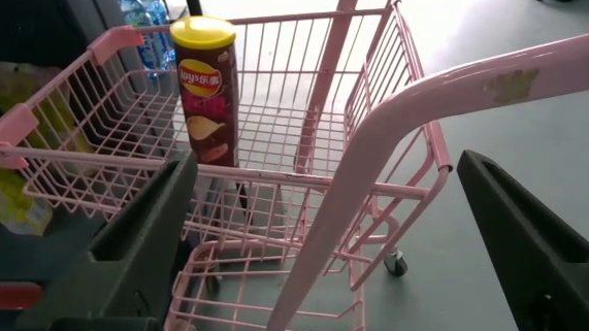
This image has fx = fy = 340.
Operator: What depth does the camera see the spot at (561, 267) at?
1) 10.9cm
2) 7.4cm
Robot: 2
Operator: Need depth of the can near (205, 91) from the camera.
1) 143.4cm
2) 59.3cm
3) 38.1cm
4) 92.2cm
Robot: 3
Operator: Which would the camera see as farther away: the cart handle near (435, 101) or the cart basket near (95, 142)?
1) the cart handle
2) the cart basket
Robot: 2
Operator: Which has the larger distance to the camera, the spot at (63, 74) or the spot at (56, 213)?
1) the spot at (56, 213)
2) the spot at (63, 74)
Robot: 1
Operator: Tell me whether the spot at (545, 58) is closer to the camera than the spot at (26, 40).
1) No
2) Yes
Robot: 2
